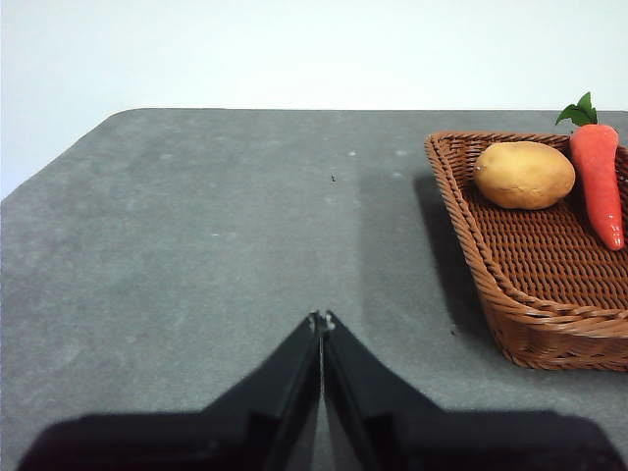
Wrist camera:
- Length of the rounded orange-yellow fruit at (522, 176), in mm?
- 87 mm
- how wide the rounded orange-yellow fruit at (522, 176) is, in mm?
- 61 mm
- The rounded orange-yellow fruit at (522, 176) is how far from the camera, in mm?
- 384 mm
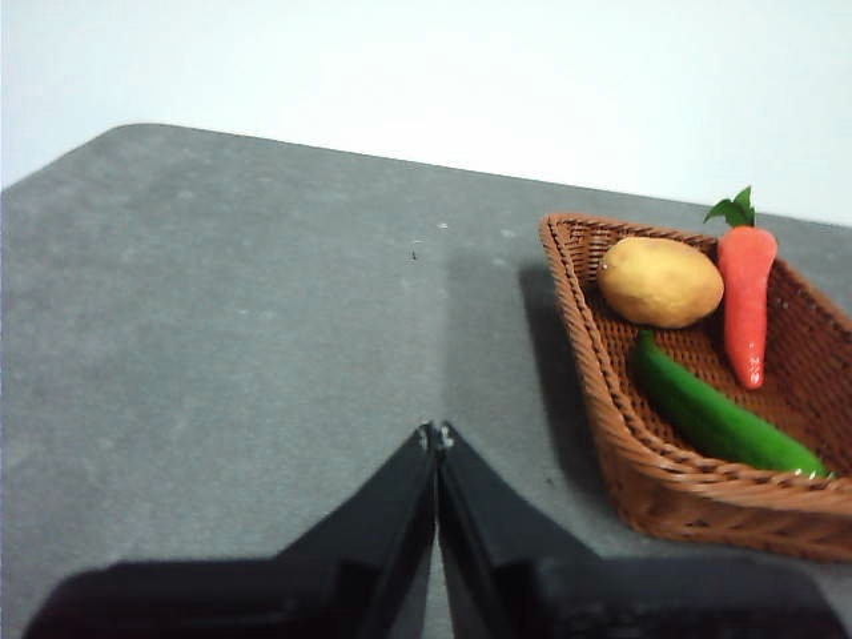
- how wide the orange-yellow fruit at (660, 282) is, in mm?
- 86 mm
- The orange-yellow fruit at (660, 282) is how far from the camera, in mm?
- 403 mm
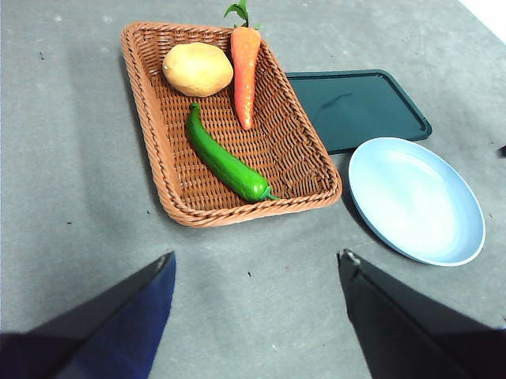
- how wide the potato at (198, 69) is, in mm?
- 85 mm
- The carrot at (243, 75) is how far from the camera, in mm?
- 457 mm
